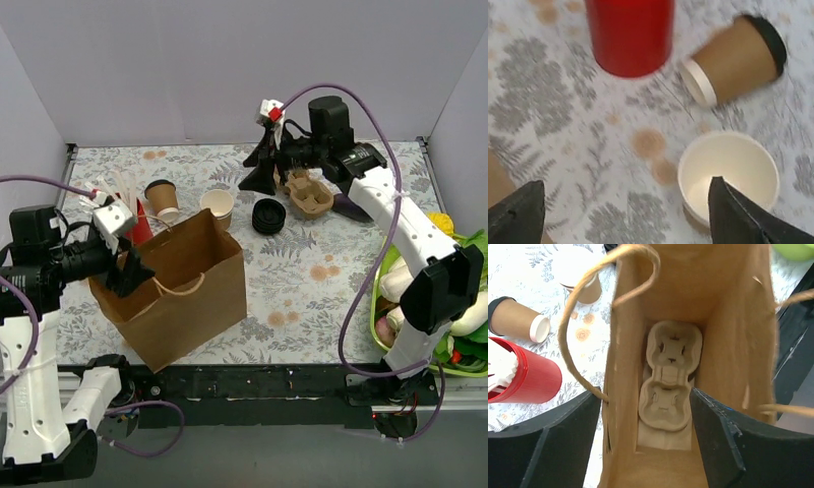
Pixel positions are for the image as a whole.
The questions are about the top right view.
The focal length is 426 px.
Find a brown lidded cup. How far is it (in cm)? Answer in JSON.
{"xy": [733, 59], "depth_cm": 46.1}
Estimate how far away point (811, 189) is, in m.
0.469
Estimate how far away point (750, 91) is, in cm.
49.5
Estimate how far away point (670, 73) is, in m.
0.540
